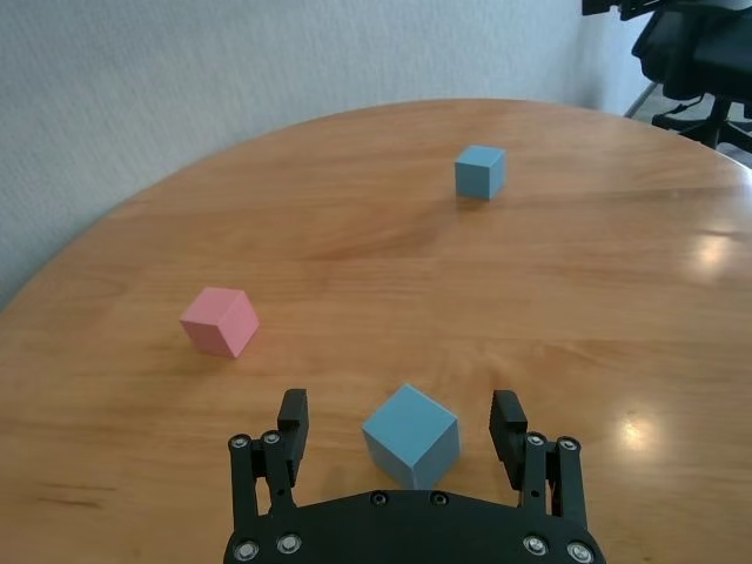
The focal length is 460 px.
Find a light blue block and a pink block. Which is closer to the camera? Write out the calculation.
Light blue block: at (410, 436), depth ≈ 19.1 cm
Pink block: at (220, 321), depth ≈ 26.9 cm
Depths: 19.1 < 26.9
Closer to the camera: light blue block
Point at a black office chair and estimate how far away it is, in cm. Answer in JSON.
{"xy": [693, 60], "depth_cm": 131.8}
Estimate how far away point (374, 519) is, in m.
0.103
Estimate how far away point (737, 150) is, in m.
1.659
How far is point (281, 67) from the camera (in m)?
0.593
